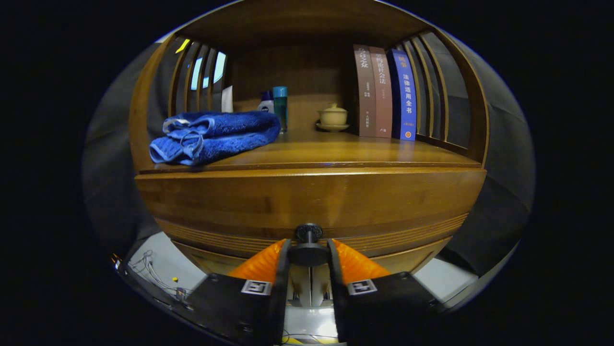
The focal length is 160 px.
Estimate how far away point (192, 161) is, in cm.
12.3
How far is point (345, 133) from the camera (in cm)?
32.9
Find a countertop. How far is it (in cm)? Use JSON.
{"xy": [346, 151], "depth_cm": 16.3}
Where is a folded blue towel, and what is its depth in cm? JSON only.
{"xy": [214, 136], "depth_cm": 14.9}
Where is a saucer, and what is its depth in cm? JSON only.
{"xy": [333, 128], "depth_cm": 34.8}
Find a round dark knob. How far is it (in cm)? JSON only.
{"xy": [309, 245], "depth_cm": 10.9}
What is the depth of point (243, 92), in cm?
39.0
